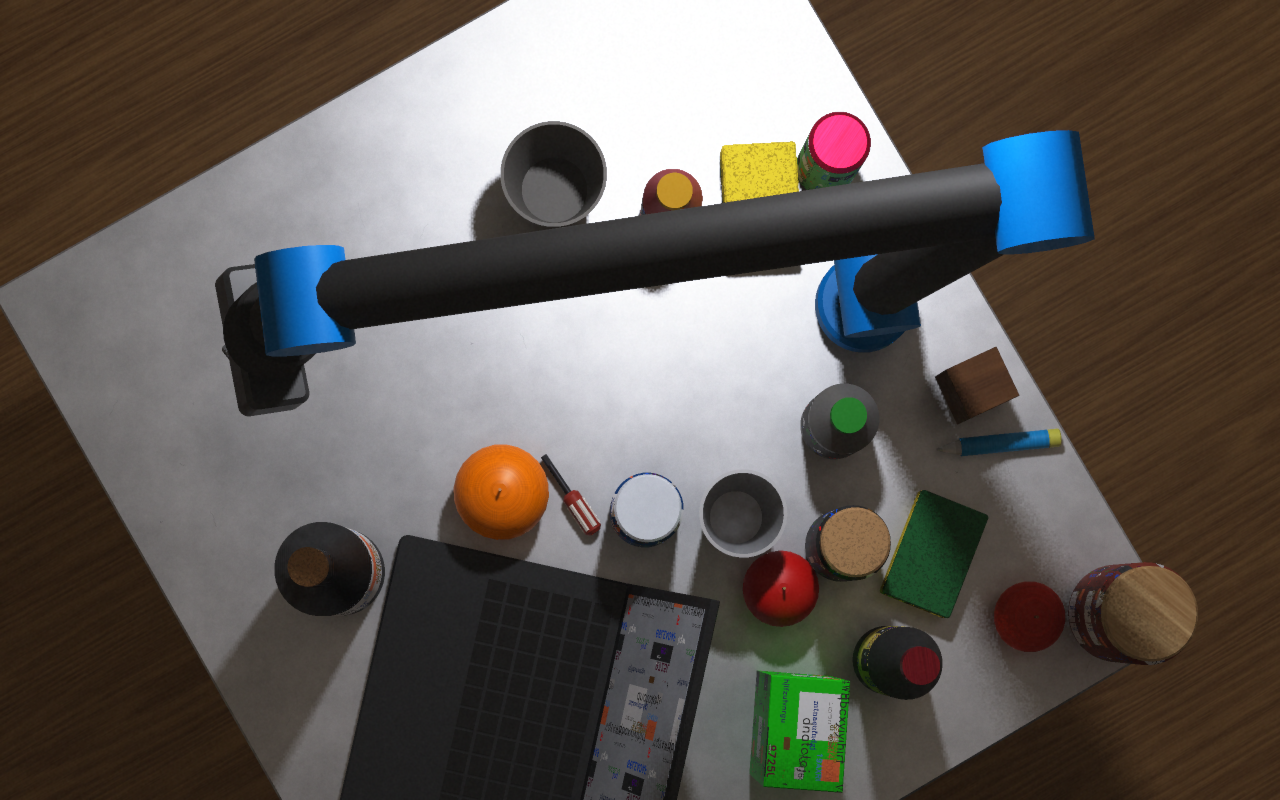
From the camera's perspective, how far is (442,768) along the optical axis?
7.510 feet

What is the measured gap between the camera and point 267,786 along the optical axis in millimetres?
3177

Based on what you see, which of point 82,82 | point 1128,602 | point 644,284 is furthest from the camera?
point 82,82

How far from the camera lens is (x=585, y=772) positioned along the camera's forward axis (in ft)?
7.519

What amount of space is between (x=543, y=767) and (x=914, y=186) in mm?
752

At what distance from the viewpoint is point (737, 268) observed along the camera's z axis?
5.925 feet

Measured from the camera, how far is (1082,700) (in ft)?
10.534

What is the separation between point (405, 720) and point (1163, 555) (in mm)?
1263

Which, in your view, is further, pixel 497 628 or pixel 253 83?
pixel 253 83

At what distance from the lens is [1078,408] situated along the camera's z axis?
10.625 ft

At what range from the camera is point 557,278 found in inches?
72.23

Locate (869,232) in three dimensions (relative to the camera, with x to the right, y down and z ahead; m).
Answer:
(0.154, -0.112, 1.768)

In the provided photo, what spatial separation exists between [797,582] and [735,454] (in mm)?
137

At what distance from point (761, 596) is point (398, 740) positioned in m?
0.339

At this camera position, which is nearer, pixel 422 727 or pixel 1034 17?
pixel 422 727

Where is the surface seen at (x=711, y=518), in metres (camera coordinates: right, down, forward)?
(0.063, 0.104, 2.320)

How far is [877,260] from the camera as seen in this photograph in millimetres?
2128
